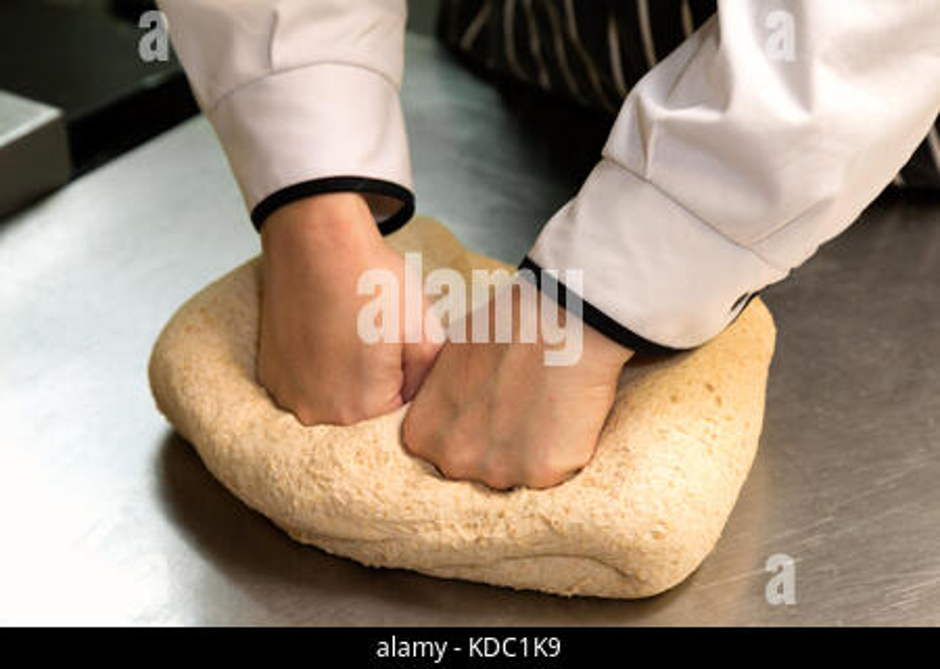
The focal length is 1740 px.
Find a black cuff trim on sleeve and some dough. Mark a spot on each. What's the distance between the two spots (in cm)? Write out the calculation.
Black cuff trim on sleeve: pixel (339, 187), depth ≈ 104.9 cm
Dough: pixel (460, 519), depth ≈ 99.2 cm
Offset across the image ≈ 20.7 cm
Depth offset = 104.9 - 99.2 = 5.7 cm
Total distance = √(offset across the image² + depth offset²) = √(20.7² + 5.7²) = 21.5 cm
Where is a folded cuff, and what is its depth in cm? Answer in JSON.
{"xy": [648, 264], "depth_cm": 95.8}
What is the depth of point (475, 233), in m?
1.32
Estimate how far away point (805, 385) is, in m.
1.15
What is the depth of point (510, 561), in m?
0.99
